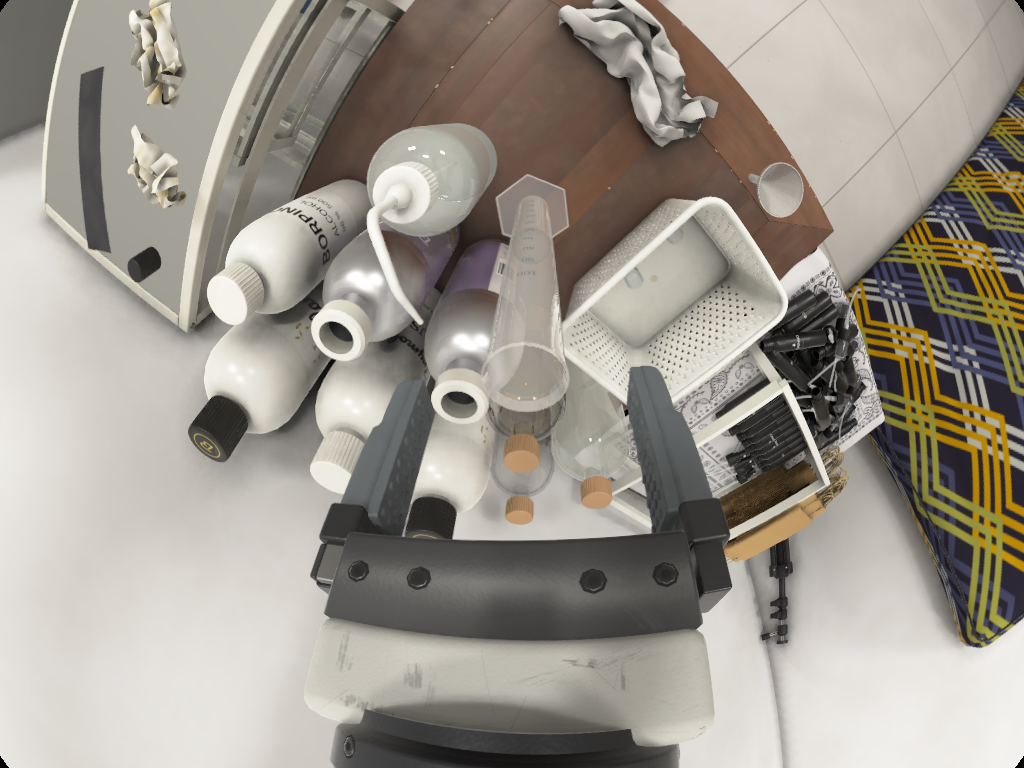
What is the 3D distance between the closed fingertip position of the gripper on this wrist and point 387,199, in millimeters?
115

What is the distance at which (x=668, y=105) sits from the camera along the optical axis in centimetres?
24.0

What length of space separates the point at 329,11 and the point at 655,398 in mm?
314

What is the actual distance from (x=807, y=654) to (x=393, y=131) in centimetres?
114.9

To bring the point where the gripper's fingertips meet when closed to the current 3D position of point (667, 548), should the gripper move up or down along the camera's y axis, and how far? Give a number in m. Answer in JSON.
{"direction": "down", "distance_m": 0.028}

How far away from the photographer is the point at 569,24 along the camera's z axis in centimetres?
19.8

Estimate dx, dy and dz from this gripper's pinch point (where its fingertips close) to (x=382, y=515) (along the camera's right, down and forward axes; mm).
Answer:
(-38, 31, -41)

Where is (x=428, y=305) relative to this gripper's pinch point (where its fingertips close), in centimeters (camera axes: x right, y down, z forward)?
(-8.5, -7.8, 22.4)

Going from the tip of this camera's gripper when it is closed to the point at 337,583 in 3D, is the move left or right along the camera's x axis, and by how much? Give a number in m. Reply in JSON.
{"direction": "left", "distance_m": 0.039}

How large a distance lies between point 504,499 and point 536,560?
382 millimetres

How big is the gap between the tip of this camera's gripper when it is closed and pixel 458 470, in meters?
0.170

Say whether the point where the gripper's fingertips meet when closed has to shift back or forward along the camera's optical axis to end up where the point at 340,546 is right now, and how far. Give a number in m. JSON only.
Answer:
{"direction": "back", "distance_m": 0.052}

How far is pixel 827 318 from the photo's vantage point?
34.2cm

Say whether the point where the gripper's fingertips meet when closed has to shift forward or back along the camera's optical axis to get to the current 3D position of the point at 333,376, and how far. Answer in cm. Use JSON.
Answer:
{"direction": "forward", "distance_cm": 12.6}

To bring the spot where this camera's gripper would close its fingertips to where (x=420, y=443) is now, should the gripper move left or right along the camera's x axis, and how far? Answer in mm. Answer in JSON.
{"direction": "left", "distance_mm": 35}

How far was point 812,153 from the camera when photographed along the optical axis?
555mm

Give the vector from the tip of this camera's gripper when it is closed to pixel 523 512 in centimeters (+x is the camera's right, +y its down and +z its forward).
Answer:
(0.5, 11.3, 20.1)

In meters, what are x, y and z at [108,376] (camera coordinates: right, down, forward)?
(-0.346, -0.006, 0.195)

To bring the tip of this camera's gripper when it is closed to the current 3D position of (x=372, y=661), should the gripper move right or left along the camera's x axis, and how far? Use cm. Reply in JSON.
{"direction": "left", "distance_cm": 2.9}

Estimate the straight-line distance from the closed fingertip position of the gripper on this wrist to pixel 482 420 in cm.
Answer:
20.1
